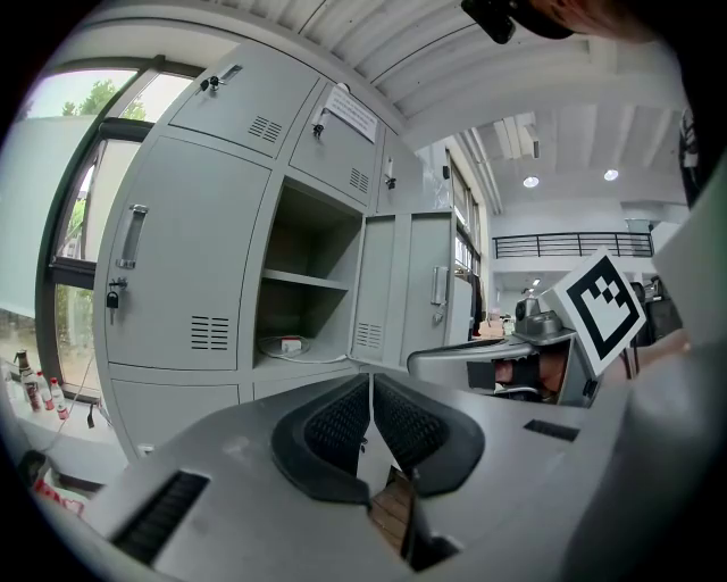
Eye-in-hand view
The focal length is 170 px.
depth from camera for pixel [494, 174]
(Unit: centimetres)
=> Estimated at 398.1 cm.
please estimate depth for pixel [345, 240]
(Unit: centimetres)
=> Somewhere near 57.9 cm.
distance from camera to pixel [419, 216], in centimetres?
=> Estimated at 42.8 cm.
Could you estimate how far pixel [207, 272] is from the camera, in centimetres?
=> 23.4 cm from the camera.
